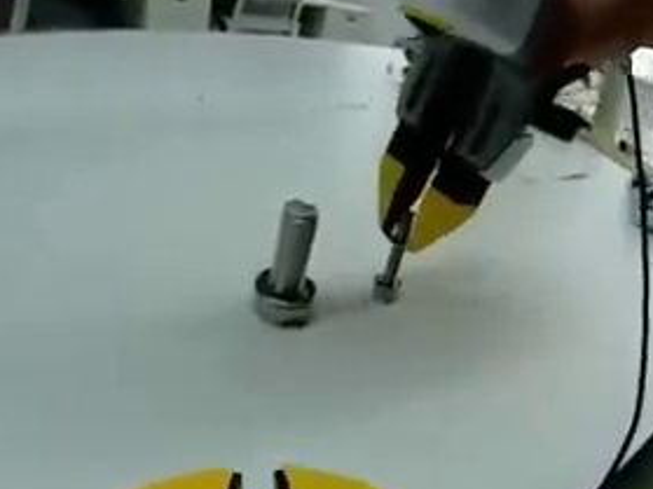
How far is pixel (335, 288) from where the picture was taken? In millimeters, please. No need to be exact. Number only. 321
Find which of pixel (279, 300) and pixel (619, 218) lies farther from the camera. pixel (619, 218)
What's the distance from my viewpoint to pixel (420, 457)? In millimeters, please. No need to be exact. Number only. 220
Compare pixel (38, 375) with pixel (256, 263): which one is closer to the camera? pixel (38, 375)
From where this photo was taken, how far away is pixel (188, 45)? In millimeters, please. No need to be exact. Number only. 908
